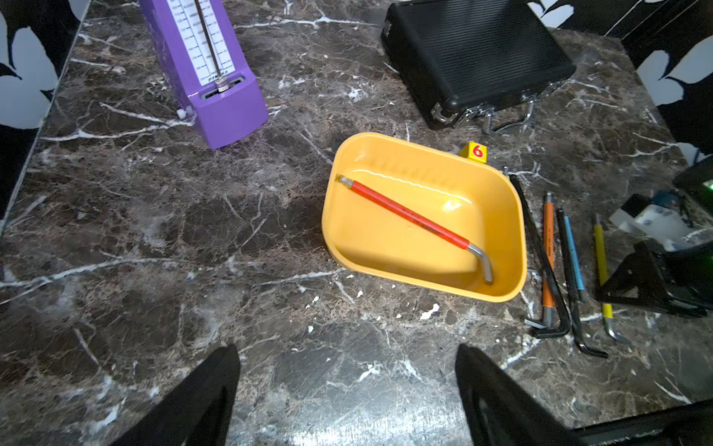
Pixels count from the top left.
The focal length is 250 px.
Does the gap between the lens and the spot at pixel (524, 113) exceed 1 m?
no
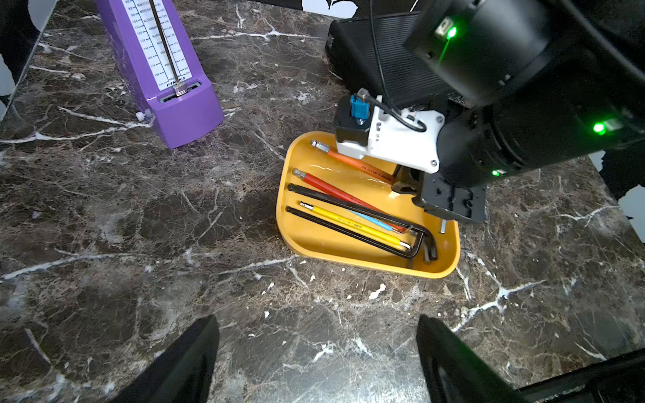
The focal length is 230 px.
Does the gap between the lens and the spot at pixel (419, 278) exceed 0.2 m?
yes
